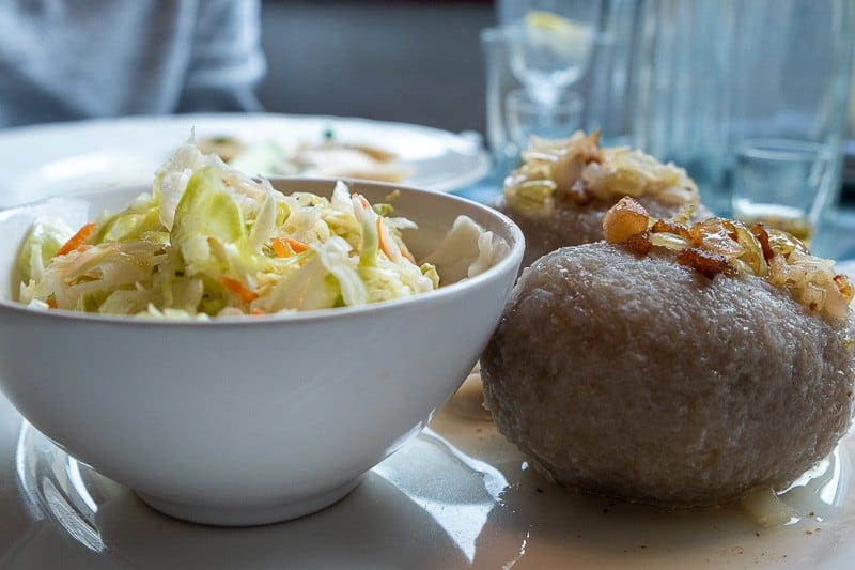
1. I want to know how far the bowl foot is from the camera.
13.3 inches.
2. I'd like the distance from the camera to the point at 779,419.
13.4 inches.
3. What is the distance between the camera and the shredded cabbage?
13.1 inches.
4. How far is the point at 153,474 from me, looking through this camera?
12.7 inches.
